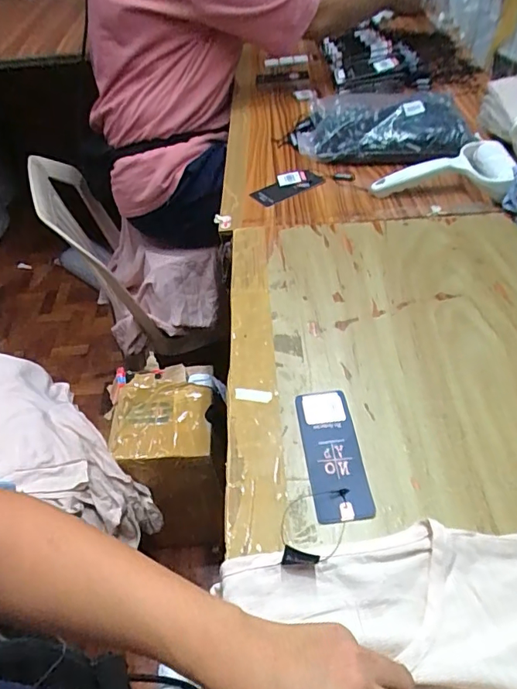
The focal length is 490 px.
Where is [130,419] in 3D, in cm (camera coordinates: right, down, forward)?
(-26.0, 15.2, 99.4)

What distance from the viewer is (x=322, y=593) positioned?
340mm

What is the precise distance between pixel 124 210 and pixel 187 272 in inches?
7.24

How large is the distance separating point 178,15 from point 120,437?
79.5 centimetres

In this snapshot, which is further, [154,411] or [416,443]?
[154,411]

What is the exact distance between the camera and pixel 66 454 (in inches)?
35.01

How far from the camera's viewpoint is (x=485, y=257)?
0.56 m

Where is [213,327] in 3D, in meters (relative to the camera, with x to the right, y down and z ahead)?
(-0.106, -0.040, 1.162)

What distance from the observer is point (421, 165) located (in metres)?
0.66

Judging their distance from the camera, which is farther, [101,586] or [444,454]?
[444,454]

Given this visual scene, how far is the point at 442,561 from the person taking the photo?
34.3 cm

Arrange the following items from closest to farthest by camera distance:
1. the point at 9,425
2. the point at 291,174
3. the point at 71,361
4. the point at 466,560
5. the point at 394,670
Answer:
the point at 394,670 < the point at 466,560 < the point at 291,174 < the point at 9,425 < the point at 71,361

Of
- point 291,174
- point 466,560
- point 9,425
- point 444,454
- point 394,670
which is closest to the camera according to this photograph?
point 394,670

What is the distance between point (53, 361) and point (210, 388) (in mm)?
949

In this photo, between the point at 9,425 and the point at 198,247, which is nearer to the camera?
the point at 9,425

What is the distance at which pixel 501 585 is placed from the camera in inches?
13.14

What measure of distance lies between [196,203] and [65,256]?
3.955ft

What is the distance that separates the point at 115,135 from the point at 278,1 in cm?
38.0

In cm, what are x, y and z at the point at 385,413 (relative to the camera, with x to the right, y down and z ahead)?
(11.3, 6.1, 43.9)

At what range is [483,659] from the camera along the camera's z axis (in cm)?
30.0

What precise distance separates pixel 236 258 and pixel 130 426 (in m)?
0.52

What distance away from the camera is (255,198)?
70.4 cm

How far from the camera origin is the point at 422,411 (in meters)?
0.43
